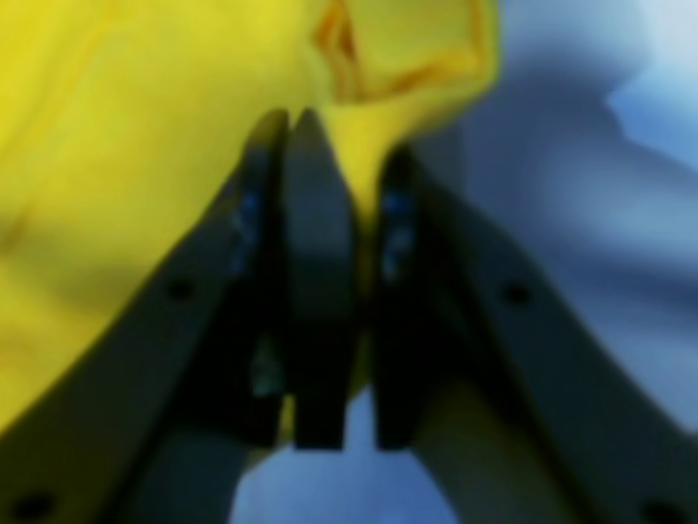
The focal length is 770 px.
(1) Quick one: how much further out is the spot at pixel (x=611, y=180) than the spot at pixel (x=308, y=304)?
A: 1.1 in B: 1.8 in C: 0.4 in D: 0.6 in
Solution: B: 1.8 in
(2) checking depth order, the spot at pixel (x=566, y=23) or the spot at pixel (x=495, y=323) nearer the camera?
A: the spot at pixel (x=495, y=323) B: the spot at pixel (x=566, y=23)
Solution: A: the spot at pixel (x=495, y=323)
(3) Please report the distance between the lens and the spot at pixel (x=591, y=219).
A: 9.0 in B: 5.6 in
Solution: B: 5.6 in
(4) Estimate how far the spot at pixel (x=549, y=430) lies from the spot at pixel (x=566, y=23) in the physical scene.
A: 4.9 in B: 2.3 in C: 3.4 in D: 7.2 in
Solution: C: 3.4 in
